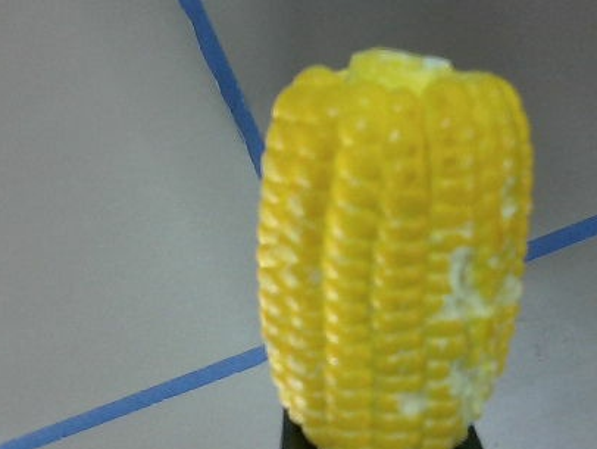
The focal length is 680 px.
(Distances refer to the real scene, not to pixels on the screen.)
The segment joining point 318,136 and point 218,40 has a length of 22.7 centimeters.
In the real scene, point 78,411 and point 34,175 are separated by 13.3 centimeters, point to point.
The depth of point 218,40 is 32.8 centimeters.
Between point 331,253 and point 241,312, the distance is 24.9 centimeters.
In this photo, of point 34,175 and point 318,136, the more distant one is point 34,175.
